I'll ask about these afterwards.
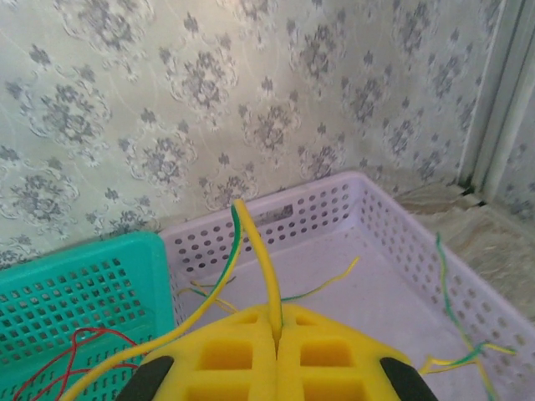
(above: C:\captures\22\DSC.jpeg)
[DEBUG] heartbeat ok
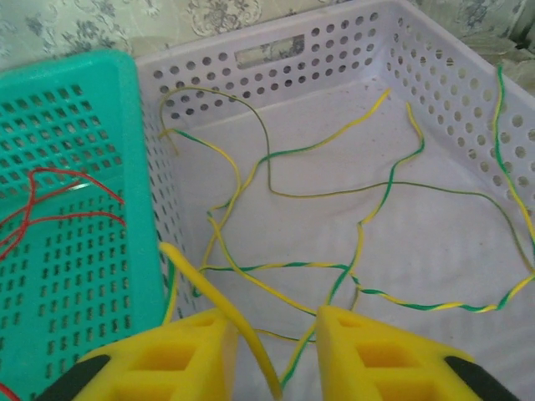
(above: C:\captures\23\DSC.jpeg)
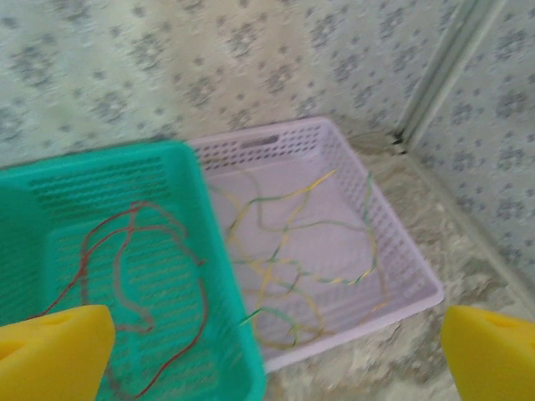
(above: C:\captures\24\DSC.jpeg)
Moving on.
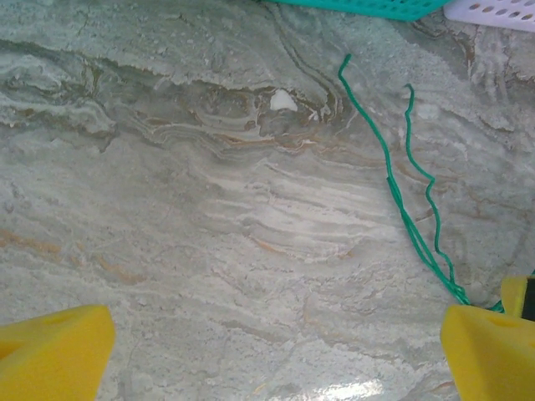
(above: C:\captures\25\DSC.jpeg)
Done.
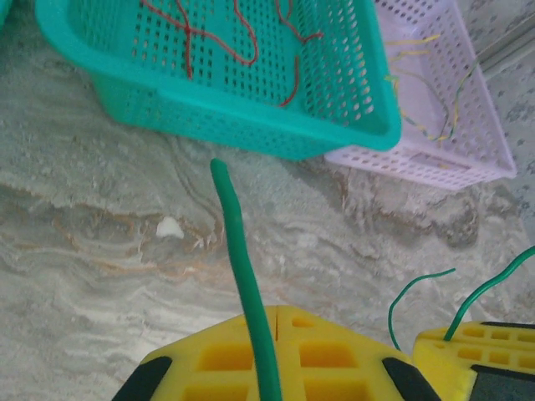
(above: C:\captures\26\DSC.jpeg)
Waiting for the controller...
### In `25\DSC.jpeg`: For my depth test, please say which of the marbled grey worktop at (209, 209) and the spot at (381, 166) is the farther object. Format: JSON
{"estimate": "spot at (381, 166)"}

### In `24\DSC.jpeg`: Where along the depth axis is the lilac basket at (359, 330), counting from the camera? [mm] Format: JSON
{"estimate_mm": 358}

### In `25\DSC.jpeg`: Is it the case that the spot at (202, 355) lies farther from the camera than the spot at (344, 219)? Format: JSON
{"estimate": false}

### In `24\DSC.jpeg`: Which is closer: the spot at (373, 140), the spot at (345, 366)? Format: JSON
{"estimate": "spot at (345, 366)"}

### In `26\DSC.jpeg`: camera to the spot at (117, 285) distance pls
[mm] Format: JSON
{"estimate_mm": 232}

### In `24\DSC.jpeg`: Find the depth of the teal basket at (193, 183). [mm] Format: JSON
{"estimate_mm": 433}

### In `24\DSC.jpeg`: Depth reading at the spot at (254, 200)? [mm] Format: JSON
{"estimate_mm": 539}

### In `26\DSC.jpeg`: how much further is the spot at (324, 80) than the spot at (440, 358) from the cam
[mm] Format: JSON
{"estimate_mm": 198}

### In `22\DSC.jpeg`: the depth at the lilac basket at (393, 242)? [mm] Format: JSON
{"estimate_mm": 367}

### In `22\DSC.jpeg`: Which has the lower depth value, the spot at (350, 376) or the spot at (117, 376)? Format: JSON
{"estimate": "spot at (350, 376)"}

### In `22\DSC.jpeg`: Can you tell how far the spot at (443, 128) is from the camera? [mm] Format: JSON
{"estimate_mm": 445}

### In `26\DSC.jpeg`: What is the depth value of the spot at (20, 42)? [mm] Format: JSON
{"estimate_mm": 258}

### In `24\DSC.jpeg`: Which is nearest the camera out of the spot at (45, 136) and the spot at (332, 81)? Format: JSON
{"estimate": "spot at (45, 136)"}

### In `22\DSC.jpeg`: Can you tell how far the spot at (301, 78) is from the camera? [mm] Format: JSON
{"estimate_mm": 330}

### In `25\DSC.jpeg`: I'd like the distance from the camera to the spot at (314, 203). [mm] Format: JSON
{"estimate_mm": 246}

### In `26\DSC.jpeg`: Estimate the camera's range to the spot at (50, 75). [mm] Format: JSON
{"estimate_mm": 260}

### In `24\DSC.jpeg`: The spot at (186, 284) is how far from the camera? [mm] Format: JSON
{"estimate_mm": 447}

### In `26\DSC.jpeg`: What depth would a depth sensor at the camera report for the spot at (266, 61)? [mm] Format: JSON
{"estimate_mm": 377}

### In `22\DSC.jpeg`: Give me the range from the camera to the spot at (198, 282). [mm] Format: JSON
{"estimate_mm": 392}

